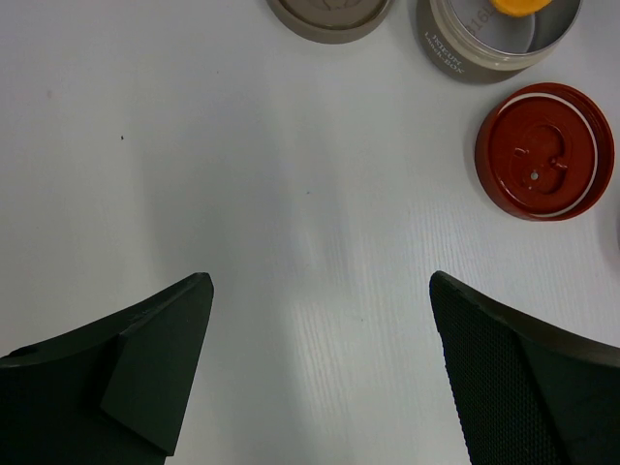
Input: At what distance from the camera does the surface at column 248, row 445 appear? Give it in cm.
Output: ~30.2 cm
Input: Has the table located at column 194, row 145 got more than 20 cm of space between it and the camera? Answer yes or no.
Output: yes
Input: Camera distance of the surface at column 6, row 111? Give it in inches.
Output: ~11.4 in
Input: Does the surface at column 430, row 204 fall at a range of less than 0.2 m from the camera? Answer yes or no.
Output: no
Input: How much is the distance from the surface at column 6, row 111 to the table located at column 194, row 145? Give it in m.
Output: ~0.144 m
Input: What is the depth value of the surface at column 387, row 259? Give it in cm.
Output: ~31.6 cm
